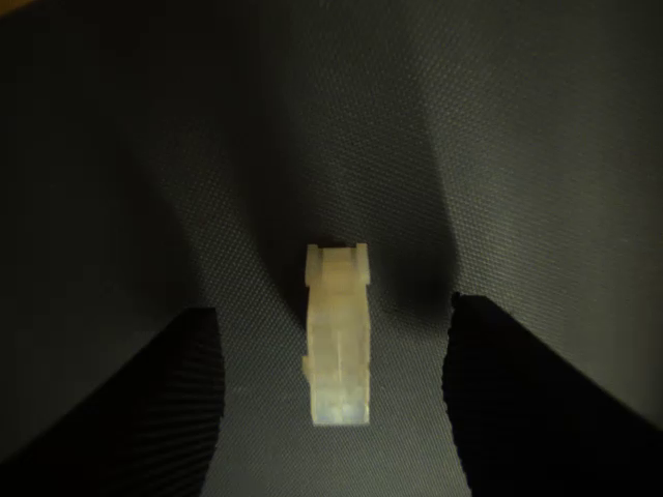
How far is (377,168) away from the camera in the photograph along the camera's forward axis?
0.409 feet

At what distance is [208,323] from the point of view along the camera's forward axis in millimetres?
116

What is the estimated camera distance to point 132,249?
0.131 meters

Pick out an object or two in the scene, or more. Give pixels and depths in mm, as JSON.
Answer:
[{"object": "white terminal", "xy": [337, 337], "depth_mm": 116}]

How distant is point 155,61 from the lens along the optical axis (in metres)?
0.115

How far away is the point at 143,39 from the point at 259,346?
6.8 cm

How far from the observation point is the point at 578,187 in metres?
0.128

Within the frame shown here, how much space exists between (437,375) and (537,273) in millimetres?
32

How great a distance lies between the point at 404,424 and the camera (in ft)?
0.495

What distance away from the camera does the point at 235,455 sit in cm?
15.4

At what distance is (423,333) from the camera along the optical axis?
0.462 ft

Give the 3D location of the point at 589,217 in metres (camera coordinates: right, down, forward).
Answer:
(0.053, -0.006, 0.130)

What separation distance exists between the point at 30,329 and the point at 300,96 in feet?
0.257

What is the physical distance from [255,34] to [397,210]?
1.71 inches

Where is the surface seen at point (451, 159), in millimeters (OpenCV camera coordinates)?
(24, -17, 124)
